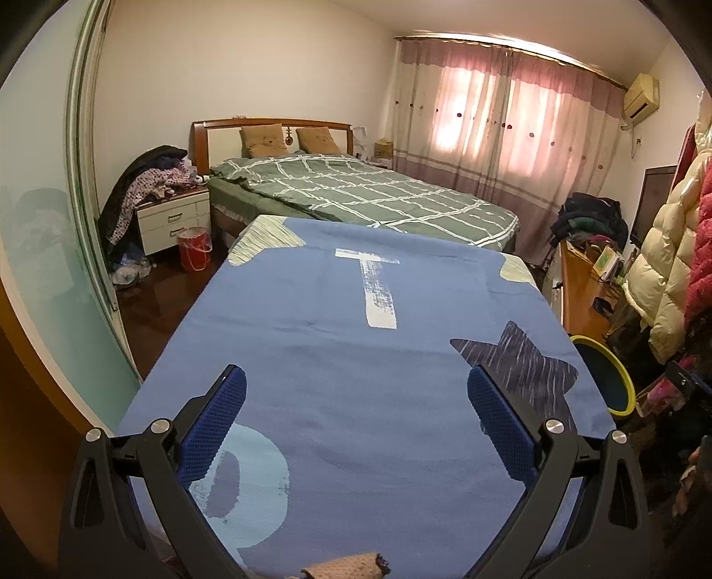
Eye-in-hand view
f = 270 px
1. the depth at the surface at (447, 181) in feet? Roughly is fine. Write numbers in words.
Ten feet.
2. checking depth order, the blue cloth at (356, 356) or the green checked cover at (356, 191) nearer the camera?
The blue cloth.
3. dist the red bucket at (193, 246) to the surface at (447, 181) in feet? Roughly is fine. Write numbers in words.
Nine feet.
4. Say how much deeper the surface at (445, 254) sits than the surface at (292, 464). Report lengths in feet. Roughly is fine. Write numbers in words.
One foot.
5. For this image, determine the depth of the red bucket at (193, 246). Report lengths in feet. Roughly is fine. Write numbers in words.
Five feet.
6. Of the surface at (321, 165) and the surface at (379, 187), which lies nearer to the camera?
The surface at (379, 187).
